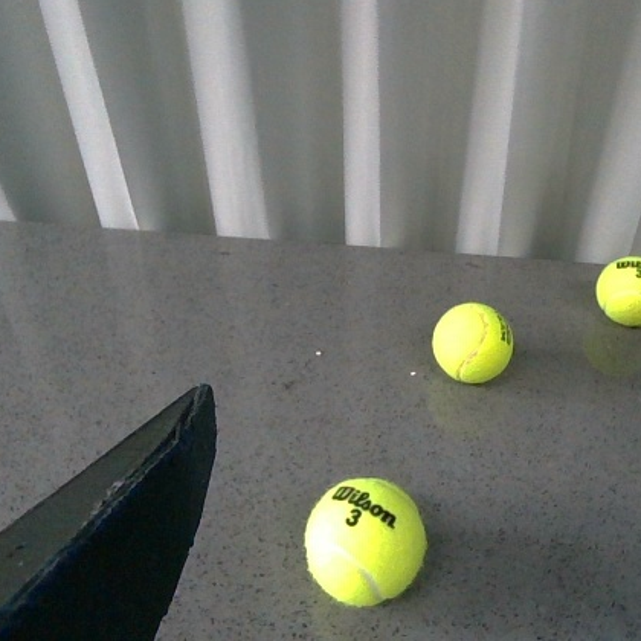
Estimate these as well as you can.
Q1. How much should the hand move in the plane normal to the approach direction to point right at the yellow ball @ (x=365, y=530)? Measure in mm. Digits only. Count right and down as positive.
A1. [-29, 205]

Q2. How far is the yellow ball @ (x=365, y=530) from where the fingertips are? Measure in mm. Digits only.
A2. 248

